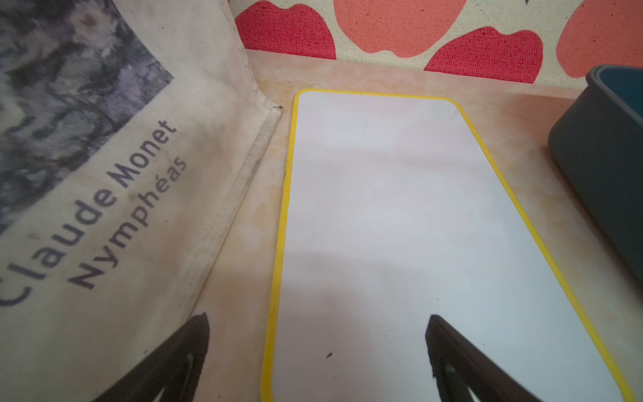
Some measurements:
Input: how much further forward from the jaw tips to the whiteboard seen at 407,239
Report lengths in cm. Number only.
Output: 7.9
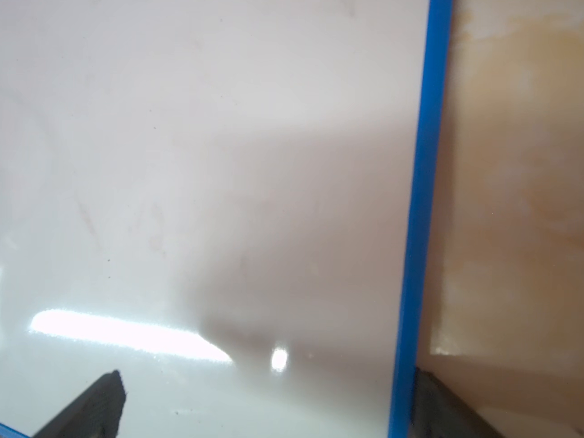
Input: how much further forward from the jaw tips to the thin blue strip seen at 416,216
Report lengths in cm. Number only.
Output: 2.0
